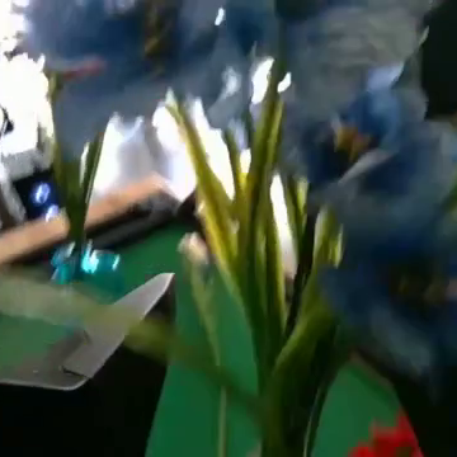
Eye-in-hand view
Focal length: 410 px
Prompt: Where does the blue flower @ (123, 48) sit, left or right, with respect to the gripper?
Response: Left

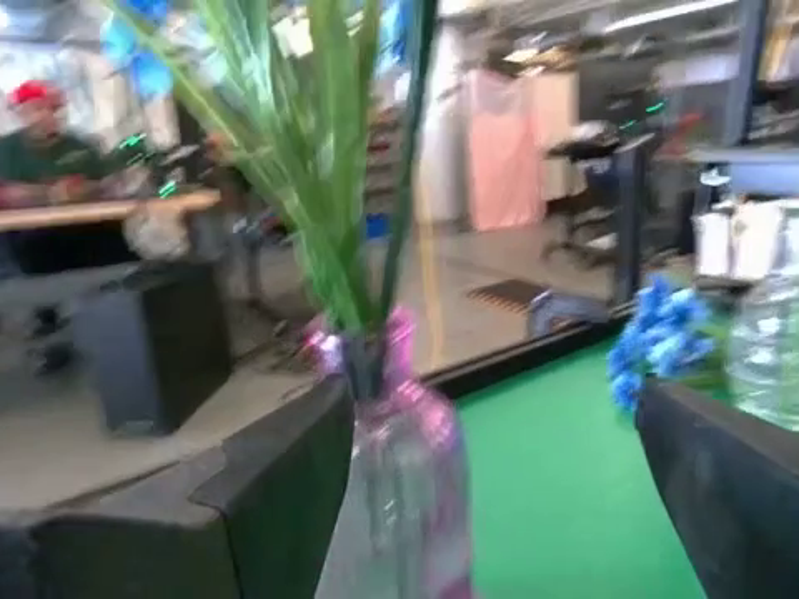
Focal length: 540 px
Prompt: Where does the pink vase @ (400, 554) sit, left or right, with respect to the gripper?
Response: Left

